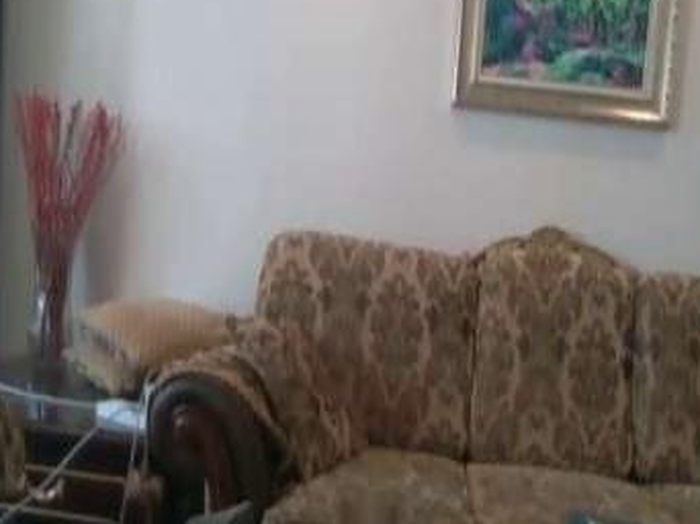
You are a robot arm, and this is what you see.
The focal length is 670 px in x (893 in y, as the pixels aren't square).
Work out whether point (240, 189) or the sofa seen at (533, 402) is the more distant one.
Point (240, 189) sits farther back.
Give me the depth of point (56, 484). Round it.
6 ft, roughly.
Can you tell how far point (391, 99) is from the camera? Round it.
Somewhere near 8 ft.
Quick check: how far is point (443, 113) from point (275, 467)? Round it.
Approximately 4 ft.
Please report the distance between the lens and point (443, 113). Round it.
It's about 8 ft away.
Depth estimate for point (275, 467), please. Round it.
Somewhere near 6 ft.
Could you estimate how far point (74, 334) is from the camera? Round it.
I'd estimate 9 ft.
